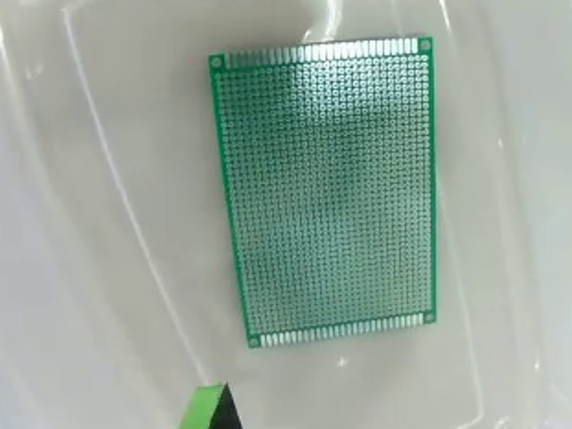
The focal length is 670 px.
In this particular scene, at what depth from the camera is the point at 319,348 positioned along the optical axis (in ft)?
0.922

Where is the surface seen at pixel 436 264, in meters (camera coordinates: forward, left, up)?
(0.271, -0.062, -0.021)

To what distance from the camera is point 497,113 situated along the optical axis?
9.88 inches

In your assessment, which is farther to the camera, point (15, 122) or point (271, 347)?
point (271, 347)

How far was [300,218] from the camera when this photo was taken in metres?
0.257

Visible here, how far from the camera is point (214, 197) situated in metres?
0.253

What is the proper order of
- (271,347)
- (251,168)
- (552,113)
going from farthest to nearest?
(271,347) → (251,168) → (552,113)

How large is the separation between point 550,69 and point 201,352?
0.584 feet

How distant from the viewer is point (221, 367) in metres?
0.281

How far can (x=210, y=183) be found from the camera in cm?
25.1

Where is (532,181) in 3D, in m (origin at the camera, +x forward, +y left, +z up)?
(0.260, -0.100, 0.013)

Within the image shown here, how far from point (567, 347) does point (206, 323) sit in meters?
0.155

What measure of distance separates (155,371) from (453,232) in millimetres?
139

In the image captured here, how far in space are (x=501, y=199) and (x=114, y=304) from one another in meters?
0.164

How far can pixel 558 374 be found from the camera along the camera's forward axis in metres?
0.288

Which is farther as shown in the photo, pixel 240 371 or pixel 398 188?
pixel 240 371

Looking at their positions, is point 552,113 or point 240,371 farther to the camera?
point 240,371

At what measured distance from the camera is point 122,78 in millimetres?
234

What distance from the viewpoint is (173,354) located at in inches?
10.89

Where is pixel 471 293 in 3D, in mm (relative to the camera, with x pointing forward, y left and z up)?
(279, -80, -34)

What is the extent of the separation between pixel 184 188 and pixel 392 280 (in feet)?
0.301

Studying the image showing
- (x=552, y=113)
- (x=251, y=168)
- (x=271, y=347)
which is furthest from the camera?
(x=271, y=347)

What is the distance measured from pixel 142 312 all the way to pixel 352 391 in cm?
9.9
